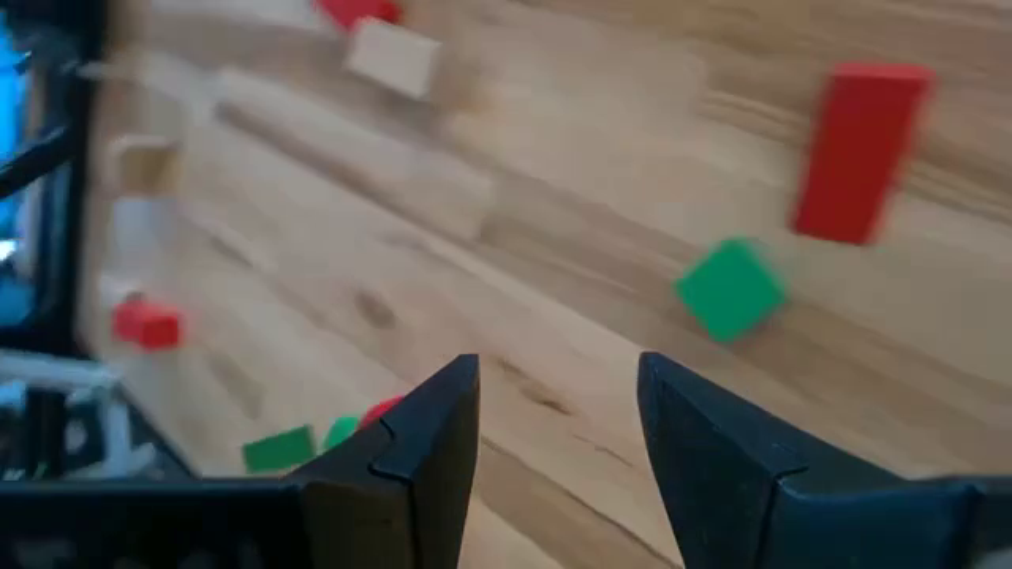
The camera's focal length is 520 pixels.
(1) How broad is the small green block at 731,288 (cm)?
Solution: 3.3cm
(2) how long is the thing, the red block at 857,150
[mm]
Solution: 63mm
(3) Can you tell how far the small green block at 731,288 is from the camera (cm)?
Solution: 19.6cm
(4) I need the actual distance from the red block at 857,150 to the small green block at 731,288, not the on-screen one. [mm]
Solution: 65mm
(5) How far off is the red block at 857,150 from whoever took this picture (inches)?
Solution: 7.2in
